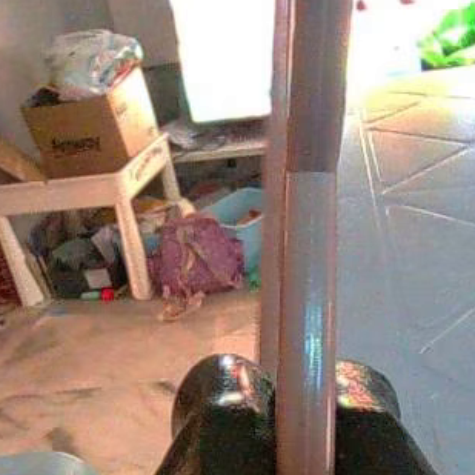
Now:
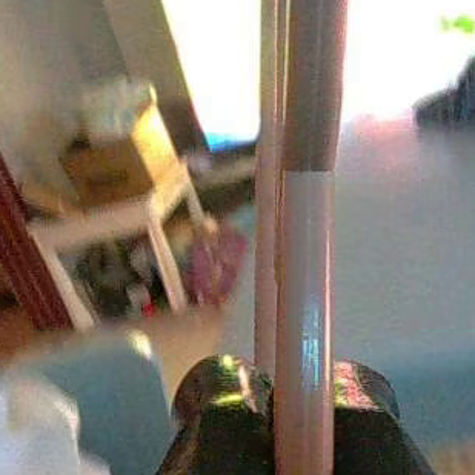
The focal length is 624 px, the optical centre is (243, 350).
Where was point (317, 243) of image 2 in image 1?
moved
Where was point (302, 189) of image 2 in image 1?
moved
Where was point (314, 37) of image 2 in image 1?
moved
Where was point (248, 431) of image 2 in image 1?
on the gripper
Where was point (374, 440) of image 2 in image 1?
on the gripper
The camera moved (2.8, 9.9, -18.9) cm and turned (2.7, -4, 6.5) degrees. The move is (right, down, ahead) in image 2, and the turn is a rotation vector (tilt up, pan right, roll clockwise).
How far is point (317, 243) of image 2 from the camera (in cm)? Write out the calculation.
Same point in image 1: it moved, so can't triangulate
Depth ~ 7.1 cm
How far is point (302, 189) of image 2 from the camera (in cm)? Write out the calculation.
Same point in image 1: it moved, so can't triangulate
Depth ~ 7.1 cm
